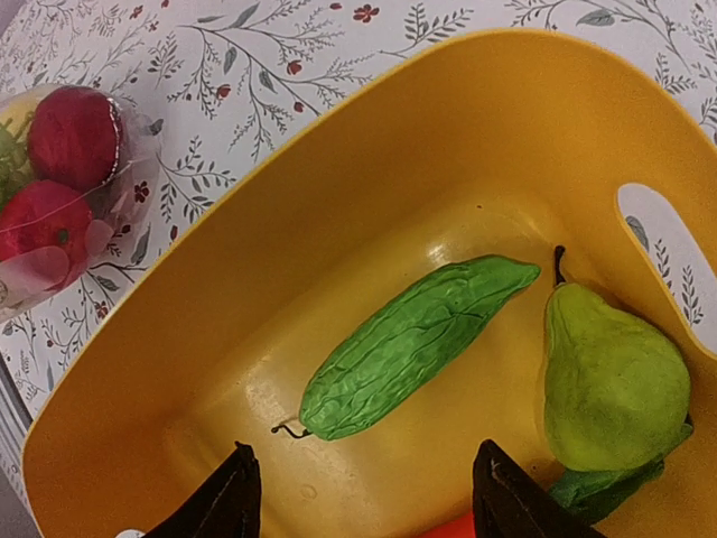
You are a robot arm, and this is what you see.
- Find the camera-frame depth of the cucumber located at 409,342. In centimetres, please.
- 15.6 centimetres, roughly.
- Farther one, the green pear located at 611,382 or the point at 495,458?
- Probably the green pear located at 611,382.
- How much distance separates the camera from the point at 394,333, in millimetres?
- I'd say 158 millimetres.
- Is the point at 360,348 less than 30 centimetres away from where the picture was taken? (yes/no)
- yes
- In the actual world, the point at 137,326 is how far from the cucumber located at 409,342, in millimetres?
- Around 105 millimetres.
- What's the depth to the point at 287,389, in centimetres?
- The point at 287,389 sits about 20.8 centimetres away.
